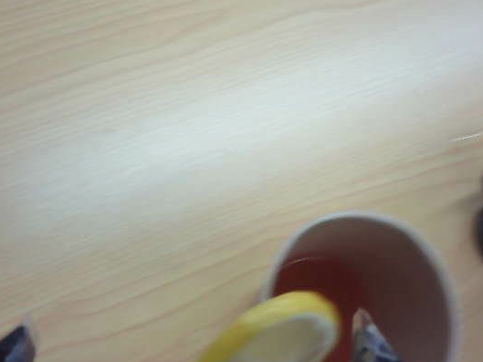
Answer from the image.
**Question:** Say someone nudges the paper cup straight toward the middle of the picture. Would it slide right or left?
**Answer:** left

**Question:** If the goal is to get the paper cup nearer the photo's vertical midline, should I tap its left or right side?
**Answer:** right

